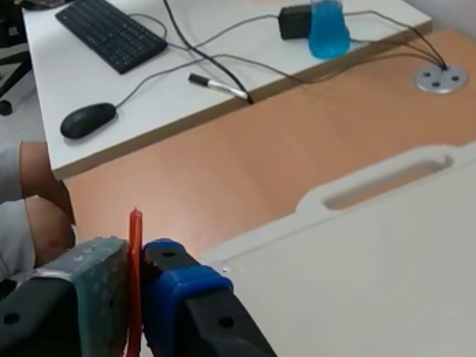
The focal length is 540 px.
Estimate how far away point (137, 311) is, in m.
0.127
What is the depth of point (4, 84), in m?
2.437
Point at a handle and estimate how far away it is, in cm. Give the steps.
Pixel: (345, 192)
Edge pixels: (297, 211), (455, 149)
Span in pixels = √((455 - 297)² + (211 - 149)²) = 170 px
Real span ≈ 13.2 cm
Depth = focal length · real span / span in pixels = 540 · 13.2 / 170 = 41.9 cm
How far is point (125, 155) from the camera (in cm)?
89.4
